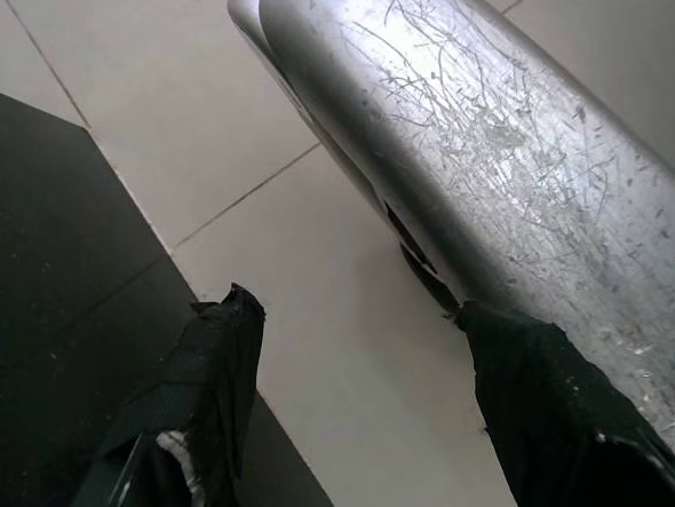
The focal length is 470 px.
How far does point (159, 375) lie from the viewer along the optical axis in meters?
0.069

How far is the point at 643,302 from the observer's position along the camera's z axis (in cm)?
10.5

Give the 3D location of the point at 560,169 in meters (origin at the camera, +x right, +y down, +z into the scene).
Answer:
(0.055, -0.021, 0.116)

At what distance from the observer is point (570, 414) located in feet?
0.215

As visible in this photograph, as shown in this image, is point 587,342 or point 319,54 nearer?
point 587,342

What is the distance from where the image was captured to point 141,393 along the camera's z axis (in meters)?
0.067

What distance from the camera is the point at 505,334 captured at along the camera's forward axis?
0.291 ft

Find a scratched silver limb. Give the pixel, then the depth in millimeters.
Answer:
[479,145], 123 millimeters

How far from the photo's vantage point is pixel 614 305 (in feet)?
0.349

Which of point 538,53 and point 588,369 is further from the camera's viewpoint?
point 538,53

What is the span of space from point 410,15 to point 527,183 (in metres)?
0.059

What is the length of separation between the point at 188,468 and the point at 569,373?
0.185 ft

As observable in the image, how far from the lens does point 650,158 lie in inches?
4.45

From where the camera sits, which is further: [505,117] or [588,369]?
[505,117]

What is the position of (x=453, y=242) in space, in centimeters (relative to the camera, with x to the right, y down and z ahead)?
(3.1, -0.3, 12.4)

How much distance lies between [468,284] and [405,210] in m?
0.028

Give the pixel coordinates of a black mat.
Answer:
(57, 272)

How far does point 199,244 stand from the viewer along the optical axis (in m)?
0.700

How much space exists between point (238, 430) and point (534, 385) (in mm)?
51
